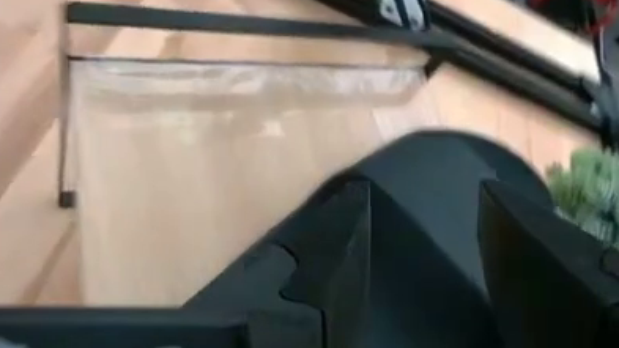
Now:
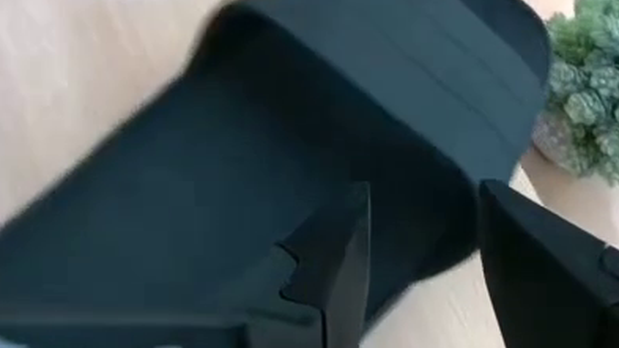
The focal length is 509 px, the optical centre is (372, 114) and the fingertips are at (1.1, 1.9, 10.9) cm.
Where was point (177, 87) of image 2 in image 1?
[293, 218]
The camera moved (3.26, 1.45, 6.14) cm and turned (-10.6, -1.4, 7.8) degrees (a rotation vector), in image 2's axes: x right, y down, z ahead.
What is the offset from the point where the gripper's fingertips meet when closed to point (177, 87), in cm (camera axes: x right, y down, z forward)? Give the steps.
Same point in image 1: (293, 218)
Lens distortion: small
Corrected for the turn = (293, 218) rotated by (10.6, 1.4, -7.8) degrees = (315, 131)
Shift in x = 315 − 177 = 138 px
Pixels from centre = 315 − 372 = -57 px
Depth = (focal length × move right − pixels from centre × move ahead) / shift = (509 × 3.26 − (-57) × 6.14) / 138 = (1659.34 − (-349.98)) / 138 = 2009.32 / 138 = 14.6 cm
Right of the camera = (x − centre x) × depth / focal length = (177 − 372) × 14.6 / 509 = -5.6 cm
Down from the camera = (y − centre y) × depth / focal length = (87 − 114) × 14.6 / 509 = -0.8 cm
From the fingertips = (right, down, depth) − fingertips = (-5.6, -0.8, 14.6) − (1.1, 1.9, 10.9) = (-6.7, -2.7, 3.7) cm
Between the fingers? no
